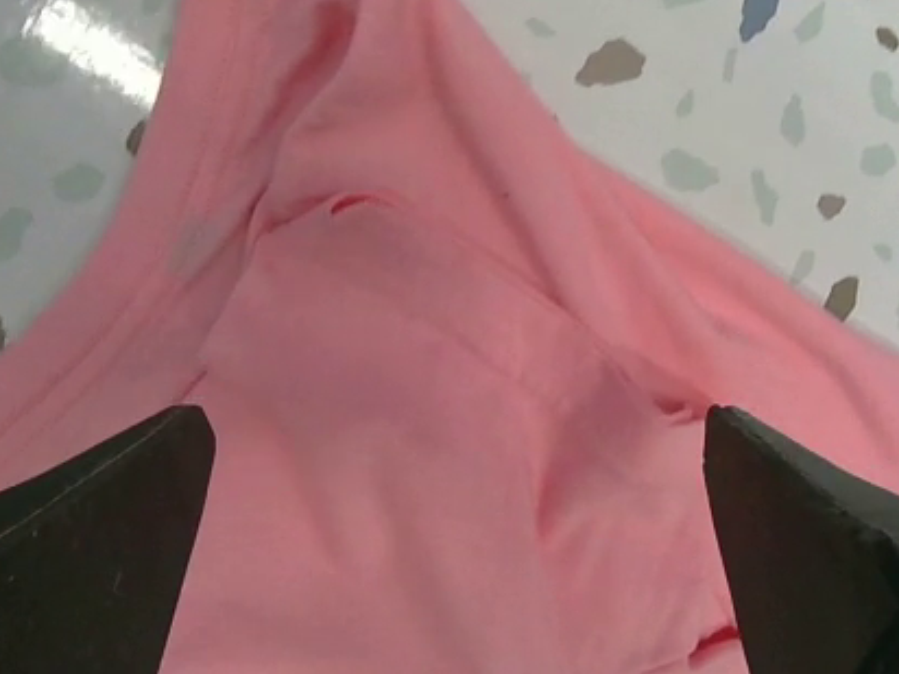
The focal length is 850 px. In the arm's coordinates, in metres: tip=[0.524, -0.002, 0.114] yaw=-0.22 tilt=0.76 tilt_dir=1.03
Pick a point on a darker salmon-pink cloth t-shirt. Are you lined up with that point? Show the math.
Darker salmon-pink cloth t-shirt: at (454, 347)
Where the gripper would land if lowered straight down: (367, 326)
Error right in the picture ~ 0.026 m
Error up in the picture ~ -0.007 m
Picture right, in the arm's axes = (cos(yaw), sin(yaw)) = (cos(-0.22), sin(-0.22)) = (0.976, -0.218)
Picture up, in the arm's axes = (-sin(yaw), cos(yaw)) = (0.218, 0.976)
Move = error right * picture right + error up * picture up = 0.026 * (0.976, -0.218) + (-0.007) * (0.218, 0.976) = (0.024, -0.013) m
New position = tip + move = (0.524, -0.002) + (0.024, -0.013) = (0.548, -0.015) m
Distance to move = sqrt(0.024**2 + (-0.013)**2) = 0.027 m
Lined up (within 0.02 m)? 0.027 >= 0.02, so no
